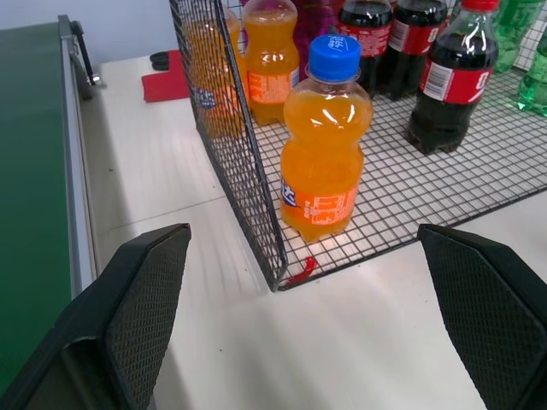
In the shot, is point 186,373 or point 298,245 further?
point 298,245

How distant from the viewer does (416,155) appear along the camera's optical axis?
1.212 feet

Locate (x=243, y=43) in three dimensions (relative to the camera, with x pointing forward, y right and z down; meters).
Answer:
(0.357, -0.031, -0.172)

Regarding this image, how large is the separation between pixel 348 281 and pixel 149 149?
27.2cm

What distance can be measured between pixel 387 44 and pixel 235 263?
0.313m

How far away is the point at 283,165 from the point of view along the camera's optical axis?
259 mm

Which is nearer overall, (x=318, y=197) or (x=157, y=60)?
(x=318, y=197)

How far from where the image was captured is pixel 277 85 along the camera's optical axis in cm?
37.1

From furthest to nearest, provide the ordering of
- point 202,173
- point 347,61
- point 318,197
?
point 202,173, point 318,197, point 347,61

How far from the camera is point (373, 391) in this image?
0.207 m

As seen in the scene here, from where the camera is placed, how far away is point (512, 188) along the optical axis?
325mm

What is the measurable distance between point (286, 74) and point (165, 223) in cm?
20.3

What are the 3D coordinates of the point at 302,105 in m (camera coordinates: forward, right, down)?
(0.213, 0.019, -0.063)

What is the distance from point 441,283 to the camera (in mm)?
90

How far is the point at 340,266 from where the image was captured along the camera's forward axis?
0.887 feet

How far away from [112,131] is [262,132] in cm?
19.0

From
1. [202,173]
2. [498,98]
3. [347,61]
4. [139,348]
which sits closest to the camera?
[139,348]

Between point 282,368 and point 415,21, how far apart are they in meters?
0.374

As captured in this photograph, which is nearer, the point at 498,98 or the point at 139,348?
the point at 139,348

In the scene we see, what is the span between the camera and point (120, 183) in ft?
1.170

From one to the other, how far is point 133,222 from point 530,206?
366 millimetres

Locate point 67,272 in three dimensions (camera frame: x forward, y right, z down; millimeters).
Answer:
(189, -115, 38)

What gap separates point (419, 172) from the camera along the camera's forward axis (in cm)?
34.9
